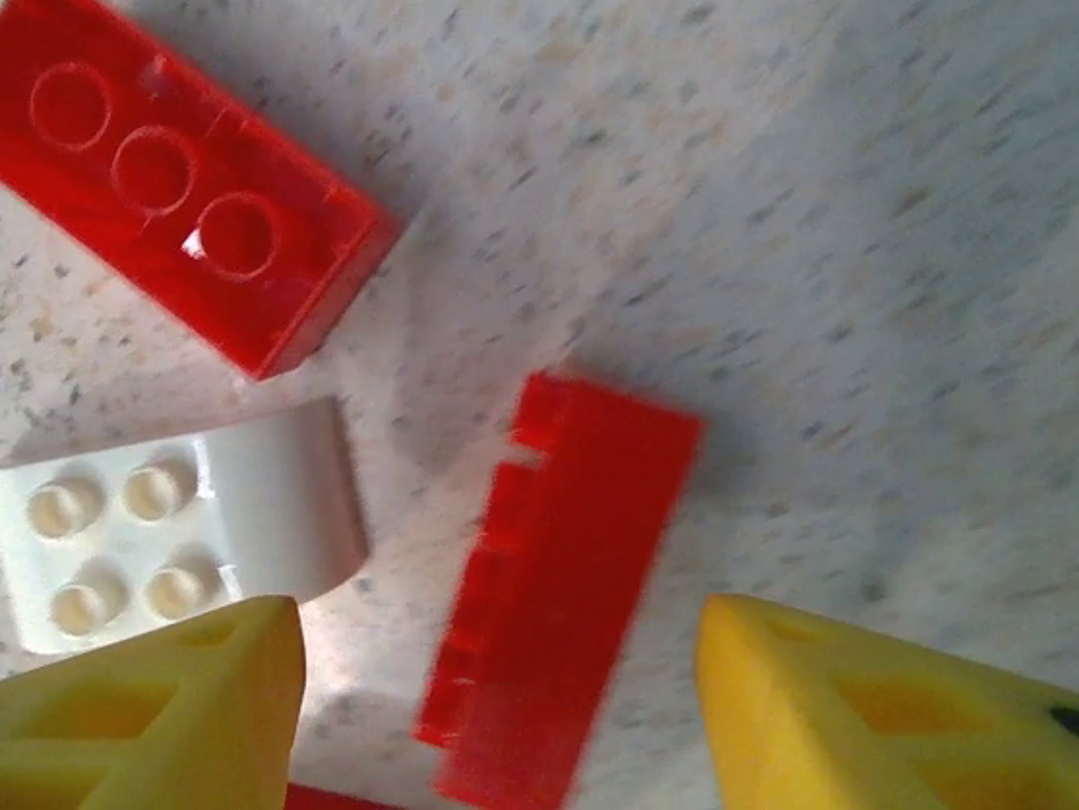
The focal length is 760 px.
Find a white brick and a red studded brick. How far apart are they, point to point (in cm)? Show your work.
White brick: pixel (165, 549), depth ≈ 12.0 cm
Red studded brick: pixel (165, 200), depth ≈ 11.7 cm
Offset across the image ≈ 5.5 cm
Depth offset = 12.0 - 11.7 = 0.3 cm
Straight-line distance = sqrt(offset across the image^2 + depth offset^2) = sqrt(5.5^2 + 0.3^2) = 5.5 cm
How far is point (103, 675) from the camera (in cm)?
7.1
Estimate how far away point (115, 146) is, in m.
0.117
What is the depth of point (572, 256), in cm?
13.2
